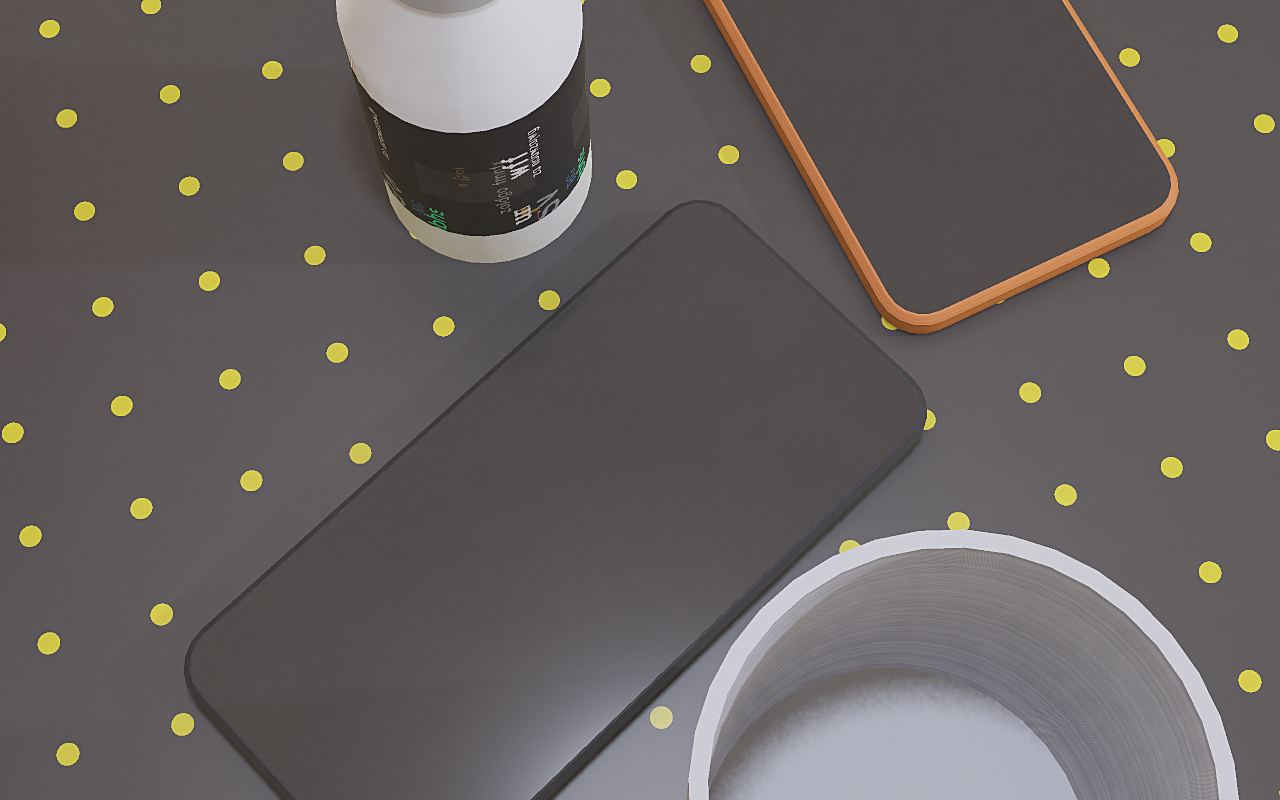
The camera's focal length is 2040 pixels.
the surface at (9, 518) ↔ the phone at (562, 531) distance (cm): 11.8
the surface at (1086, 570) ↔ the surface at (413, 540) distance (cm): 15.3
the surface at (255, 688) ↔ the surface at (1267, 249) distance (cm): 23.8
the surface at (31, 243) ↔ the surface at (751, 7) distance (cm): 17.0
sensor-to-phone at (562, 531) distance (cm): 42.3
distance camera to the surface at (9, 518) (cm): 43.3
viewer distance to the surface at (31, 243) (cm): 45.4
